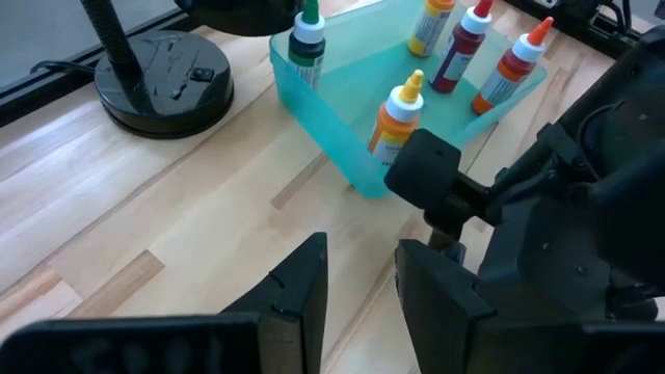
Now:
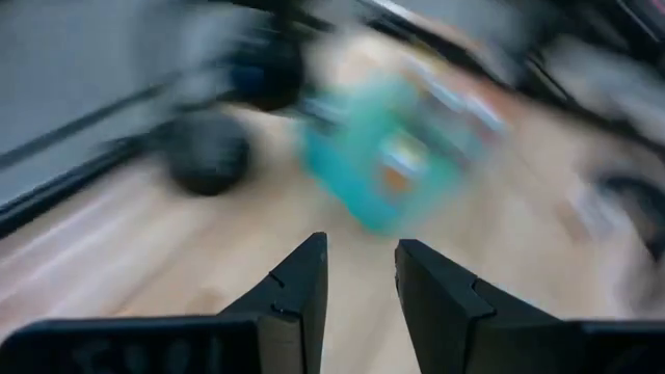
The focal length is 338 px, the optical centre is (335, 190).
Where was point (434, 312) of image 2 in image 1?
on the gripper
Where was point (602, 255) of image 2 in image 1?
hidden
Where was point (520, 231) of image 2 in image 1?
hidden
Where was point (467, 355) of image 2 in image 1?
on the gripper
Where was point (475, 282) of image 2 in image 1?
on the gripper
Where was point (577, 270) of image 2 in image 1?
hidden
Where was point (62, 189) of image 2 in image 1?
out of view
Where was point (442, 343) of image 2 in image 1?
on the gripper
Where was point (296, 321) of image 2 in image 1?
on the gripper
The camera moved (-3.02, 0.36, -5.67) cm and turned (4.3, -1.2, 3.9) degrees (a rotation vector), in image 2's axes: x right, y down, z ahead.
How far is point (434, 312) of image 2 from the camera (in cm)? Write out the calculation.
In image 1: it moves with the camera, so can't triangulate
Depth ≈ 7.5 cm
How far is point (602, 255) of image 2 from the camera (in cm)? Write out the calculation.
In image 1: hidden, so can't triangulate
Depth ≈ 37.5 cm
